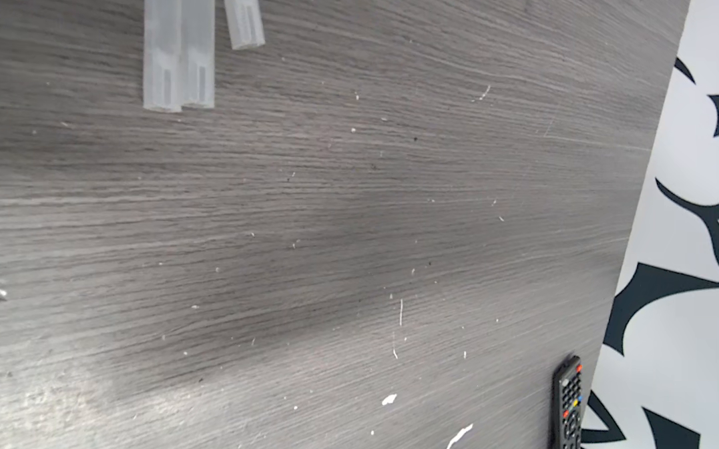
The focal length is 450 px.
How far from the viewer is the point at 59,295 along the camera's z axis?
14.1 cm

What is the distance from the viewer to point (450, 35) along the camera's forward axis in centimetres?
26.1

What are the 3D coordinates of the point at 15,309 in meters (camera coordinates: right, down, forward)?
(-0.113, 0.026, 0.132)

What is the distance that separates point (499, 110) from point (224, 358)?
0.747 feet

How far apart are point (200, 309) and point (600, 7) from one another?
14.60 inches

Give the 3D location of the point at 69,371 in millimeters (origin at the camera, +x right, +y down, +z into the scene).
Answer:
(-105, 50, 147)

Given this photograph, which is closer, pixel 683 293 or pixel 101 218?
pixel 101 218

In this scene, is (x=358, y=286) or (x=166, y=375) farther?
(x=358, y=286)

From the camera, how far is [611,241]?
1.667ft

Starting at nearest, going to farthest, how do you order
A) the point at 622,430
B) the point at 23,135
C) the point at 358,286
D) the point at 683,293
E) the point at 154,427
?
the point at 23,135
the point at 154,427
the point at 358,286
the point at 683,293
the point at 622,430

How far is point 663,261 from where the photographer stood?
0.579m

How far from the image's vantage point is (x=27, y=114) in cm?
12.7

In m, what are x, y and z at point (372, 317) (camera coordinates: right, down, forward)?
(0.006, 0.051, 0.260)

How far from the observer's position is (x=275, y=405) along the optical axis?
220mm

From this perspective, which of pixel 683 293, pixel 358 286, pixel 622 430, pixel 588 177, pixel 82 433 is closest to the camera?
pixel 82 433

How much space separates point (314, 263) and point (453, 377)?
0.573 ft

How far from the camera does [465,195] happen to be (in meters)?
0.303

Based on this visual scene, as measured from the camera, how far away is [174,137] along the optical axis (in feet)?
0.528

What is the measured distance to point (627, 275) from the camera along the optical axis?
0.603 meters

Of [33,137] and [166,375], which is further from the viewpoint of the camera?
[166,375]

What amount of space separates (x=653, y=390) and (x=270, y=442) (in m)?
0.551

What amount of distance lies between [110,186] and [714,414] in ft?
2.178

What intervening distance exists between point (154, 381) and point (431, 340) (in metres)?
0.191
